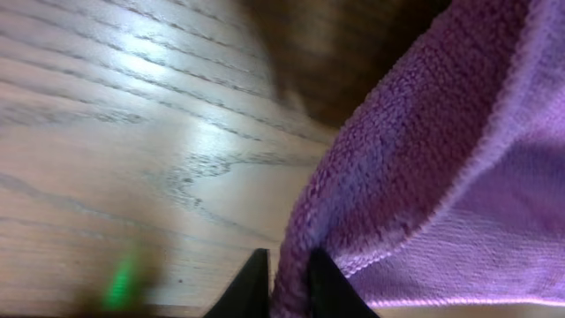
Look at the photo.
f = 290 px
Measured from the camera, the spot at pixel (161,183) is 13.5 centimetres away.
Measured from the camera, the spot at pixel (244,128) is 12.0 centimetres away.
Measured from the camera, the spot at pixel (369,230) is 10.7 centimetres away.
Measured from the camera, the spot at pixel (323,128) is 12.4 centimetres away.
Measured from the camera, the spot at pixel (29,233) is 14.8 centimetres away.
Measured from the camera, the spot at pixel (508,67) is 10.0 centimetres away.
